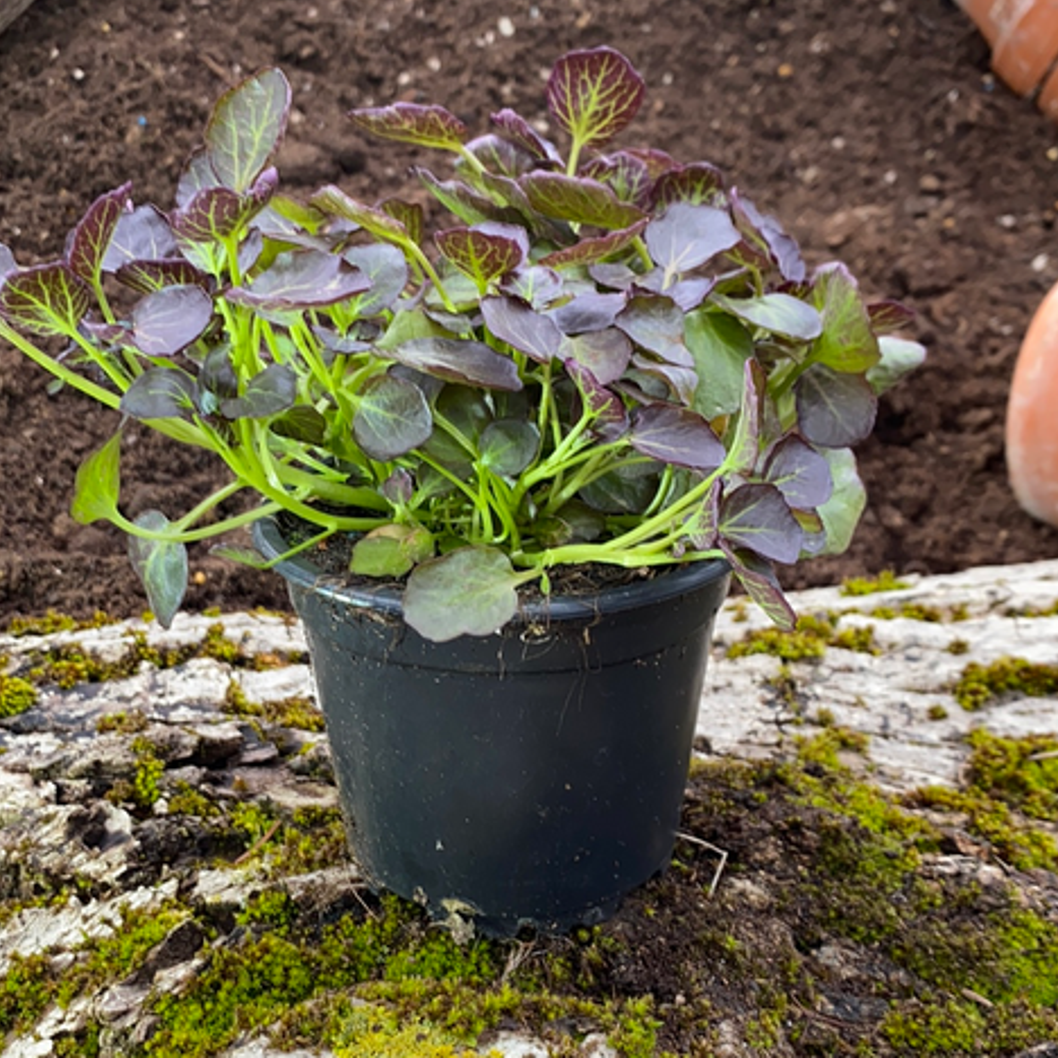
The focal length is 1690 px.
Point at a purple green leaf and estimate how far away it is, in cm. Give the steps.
Pixel: (301, 283)
Opposite edges: (227, 292), (365, 274)
Size in pixels = sqrt((365 - 227)^2 + (292 - 274)^2) = 139 px
True size: about 3.5 cm
Depth = focal length * true size / size in pixels = 1690 * 3.5 / 139 = 42.6 cm
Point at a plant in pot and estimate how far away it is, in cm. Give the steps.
Pixel: (471, 455)
Opposite edges: (109, 193), (706, 654)
Size in pixels = sqrt((706 - 109)^2 + (654 - 193)^2) = 754 px
True size: about 20.9 cm
Depth = focal length * true size / size in pixels = 1690 * 20.9 / 754 = 46.8 cm
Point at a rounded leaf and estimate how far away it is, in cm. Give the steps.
Pixel: (247, 127)
Opposite edges: (222, 184), (276, 68)
Size in pixels = sqrt((276 - 222)^2 + (184 - 68)^2) = 128 px
True size: about 3.4 cm
Depth = focal length * true size / size in pixels = 1690 * 3.4 / 128 = 44.9 cm
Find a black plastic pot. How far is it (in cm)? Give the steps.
Pixel: (509, 742)
Opposite edges: (328, 729), (686, 751)
Size in pixels = sqrt((686 - 328)^2 + (751 - 729)^2) = 359 px
True size: about 10.3 cm
Depth = focal length * true size / size in pixels = 1690 * 10.3 / 359 = 48.5 cm
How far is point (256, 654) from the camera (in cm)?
66.0
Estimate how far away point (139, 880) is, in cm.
52.6
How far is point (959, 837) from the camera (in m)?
0.557
